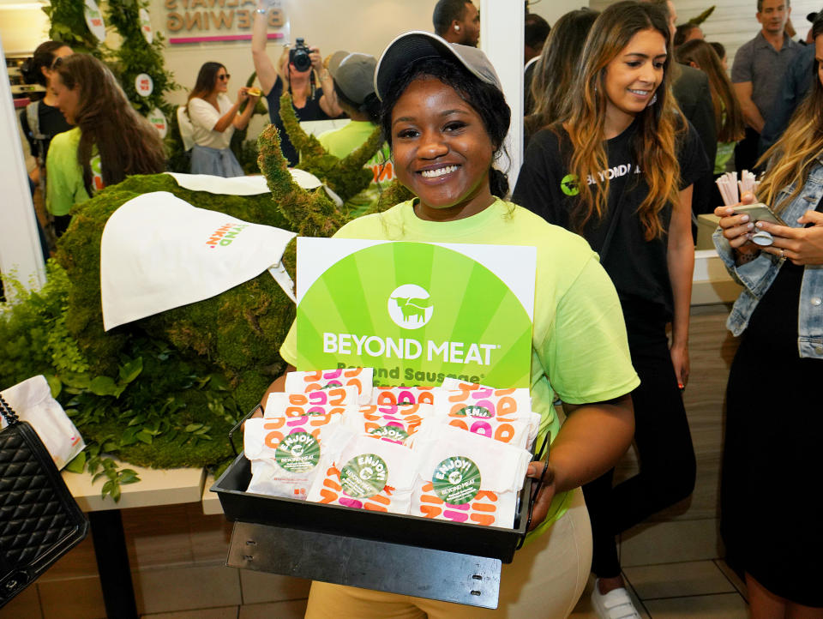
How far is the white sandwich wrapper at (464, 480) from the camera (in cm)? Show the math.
Edges: (412, 447), (526, 477)
Physical size ≈ 14.5 cm
Apparent size = √((526 - 412)² + (477 - 447)²) = 118 px
Focal length ≈ 670 px
Distance from the camera = focal length × physical size / apparent size = 670 × 14.5 / 118 = 82.3 cm
